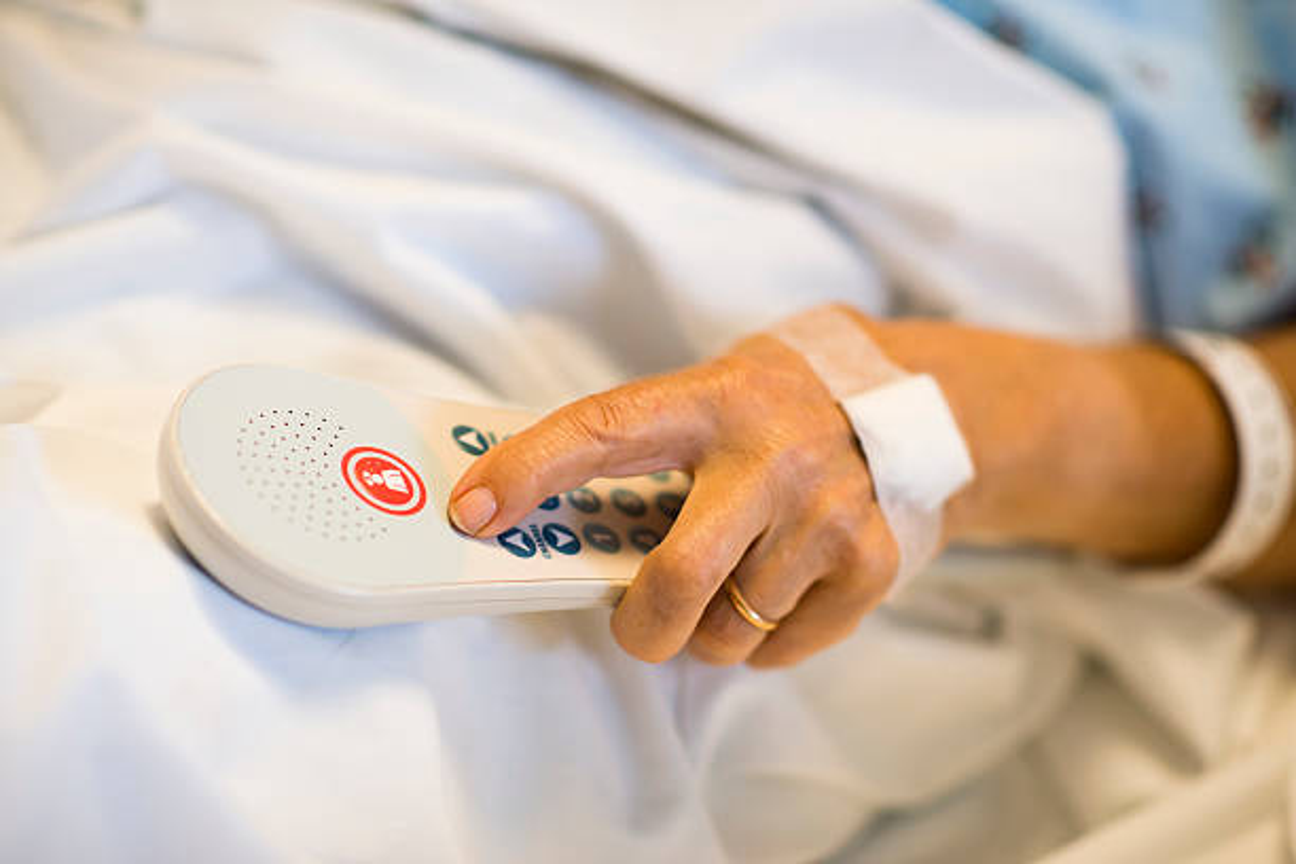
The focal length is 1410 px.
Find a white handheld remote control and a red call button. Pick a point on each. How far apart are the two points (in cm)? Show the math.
White handheld remote control: at (380, 507), depth ≈ 35.8 cm
Red call button: at (384, 481), depth ≈ 36.4 cm
Gap in the image plane ≈ 0.6 cm
Depth gap = 36.4 − 35.8 = 0.6 cm
Total distance = √(gap in the image plane² + depth gap²) = √(0.6² + 0.6²) = 0.8 cm
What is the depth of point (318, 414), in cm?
36.9
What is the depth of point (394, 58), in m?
0.461
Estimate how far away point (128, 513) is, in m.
0.343
